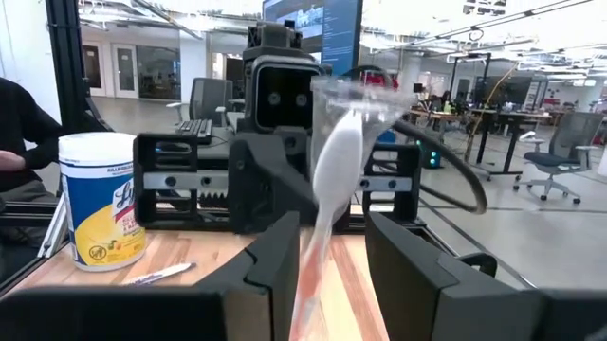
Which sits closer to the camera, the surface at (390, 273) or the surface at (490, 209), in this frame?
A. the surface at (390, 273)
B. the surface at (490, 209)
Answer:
A.
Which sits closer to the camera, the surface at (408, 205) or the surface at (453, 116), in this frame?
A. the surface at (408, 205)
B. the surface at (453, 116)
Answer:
A.
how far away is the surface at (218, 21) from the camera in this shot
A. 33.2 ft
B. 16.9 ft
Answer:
B.
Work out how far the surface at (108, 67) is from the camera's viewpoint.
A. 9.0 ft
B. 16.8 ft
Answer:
B.
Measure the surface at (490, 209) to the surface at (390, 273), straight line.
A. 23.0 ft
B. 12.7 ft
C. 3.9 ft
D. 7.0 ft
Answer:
B.
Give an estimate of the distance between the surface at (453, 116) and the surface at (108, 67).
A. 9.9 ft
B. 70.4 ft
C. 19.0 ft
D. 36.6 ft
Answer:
C.
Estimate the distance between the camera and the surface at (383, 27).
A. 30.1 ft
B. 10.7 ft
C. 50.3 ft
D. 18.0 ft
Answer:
D.
